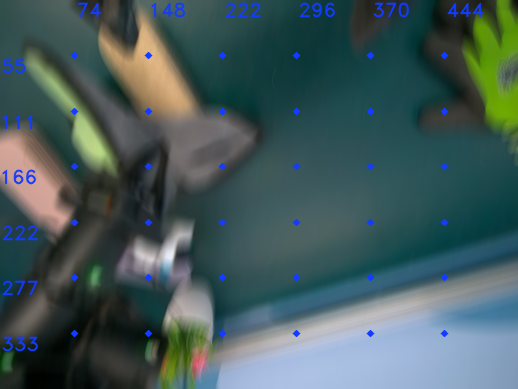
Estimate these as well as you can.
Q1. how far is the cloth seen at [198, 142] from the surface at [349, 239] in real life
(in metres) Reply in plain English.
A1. That's roughly 0.303 m.

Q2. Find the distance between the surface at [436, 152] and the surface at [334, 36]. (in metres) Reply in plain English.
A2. That's roughly 0.213 m.

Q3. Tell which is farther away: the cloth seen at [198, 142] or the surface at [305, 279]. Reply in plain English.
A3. Farther: the surface at [305, 279]

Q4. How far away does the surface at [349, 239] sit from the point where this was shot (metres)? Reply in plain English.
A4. Somewhere near 0.404 m.

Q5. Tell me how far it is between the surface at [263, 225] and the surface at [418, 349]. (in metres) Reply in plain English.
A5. I get 0.329 m.

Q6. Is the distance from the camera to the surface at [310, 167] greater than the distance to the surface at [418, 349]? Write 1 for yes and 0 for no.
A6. 0

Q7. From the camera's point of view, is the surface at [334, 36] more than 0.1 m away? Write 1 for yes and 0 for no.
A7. 1

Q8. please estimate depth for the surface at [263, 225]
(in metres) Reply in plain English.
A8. It's 0.371 m away.

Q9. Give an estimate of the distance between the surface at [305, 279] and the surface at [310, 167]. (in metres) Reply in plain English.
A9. Close to 0.233 m.

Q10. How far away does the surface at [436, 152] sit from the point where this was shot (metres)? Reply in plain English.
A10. Around 0.331 m.

